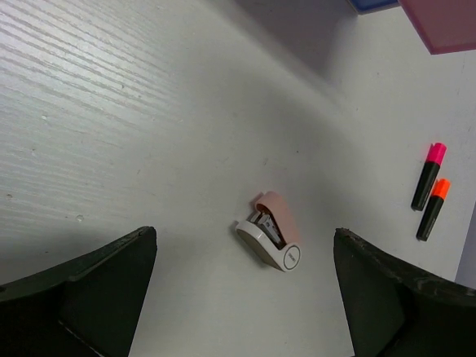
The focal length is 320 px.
tool tip to the pink-capped black highlighter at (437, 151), distance please
Give it in millimeters. 435 millimetres
